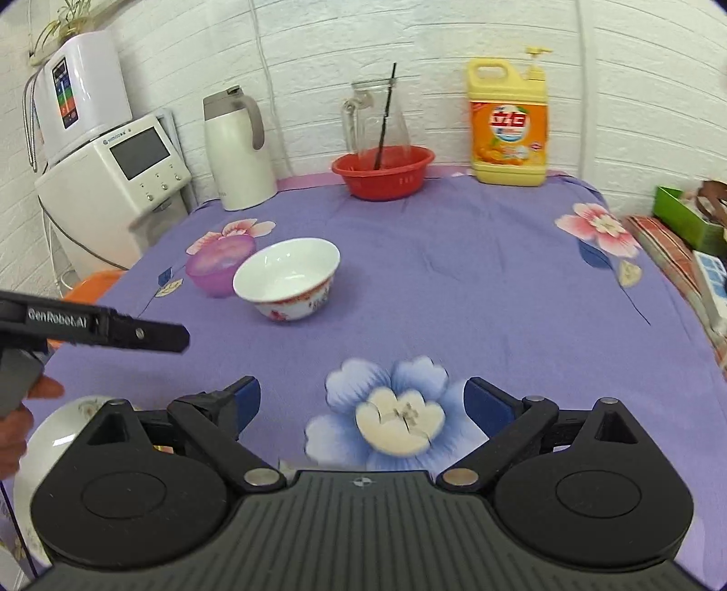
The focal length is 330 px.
Camera-to-spot at (400, 237) range?
17.8 inches
Taking depth into account, what's the distance between the spot at (400, 237) and the spot at (525, 239)?
6.6 inches
Farther one, the spot at (581, 470) or the spot at (376, 261)?
the spot at (376, 261)
Please determine how far apart the spot at (376, 261) and the spot at (134, 127) are.
27.3 inches
Which of the two, the spot at (134, 127) or the spot at (361, 260), is further from the camera?
the spot at (134, 127)
What is the distance between the camera and the spot at (226, 109)?
21.9 inches
I need the actual distance from the spot at (361, 260) to the spot at (226, 109), not the on-screen one.
17.4 inches
The spot at (525, 239) is how far from the camera?
15.9 inches
